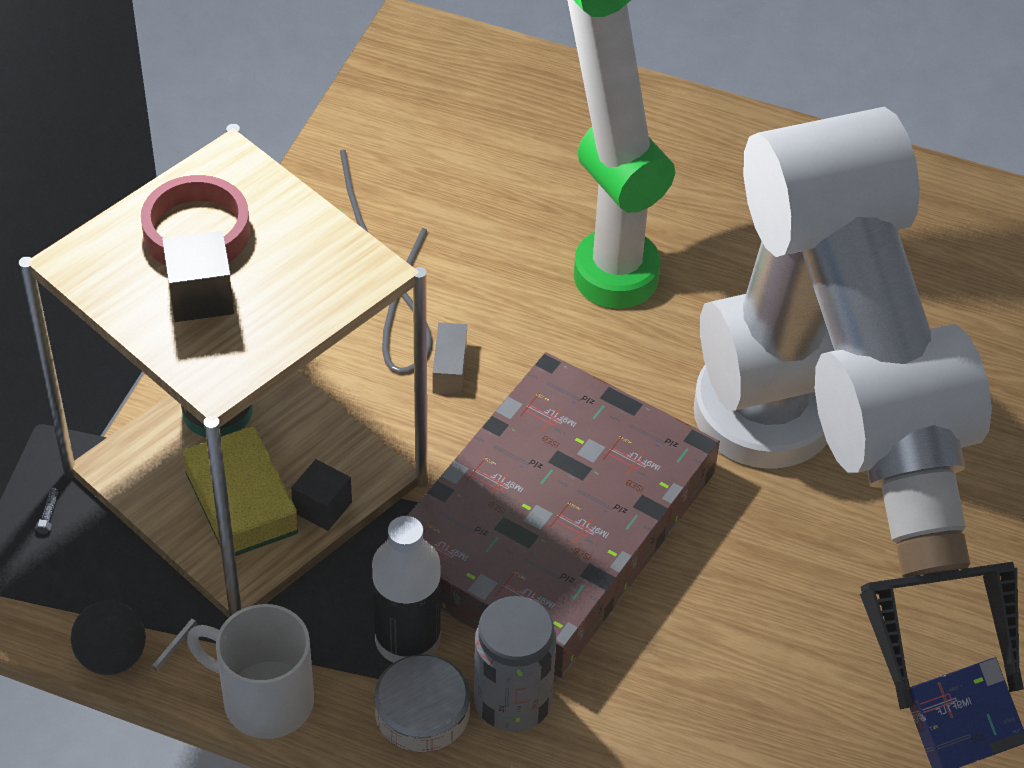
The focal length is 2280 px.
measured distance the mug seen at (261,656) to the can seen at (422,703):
16 centimetres
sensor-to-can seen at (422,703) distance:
201 centimetres
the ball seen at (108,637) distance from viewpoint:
202 centimetres
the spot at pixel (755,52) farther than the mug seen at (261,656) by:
164 centimetres
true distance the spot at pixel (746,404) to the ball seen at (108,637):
63 centimetres
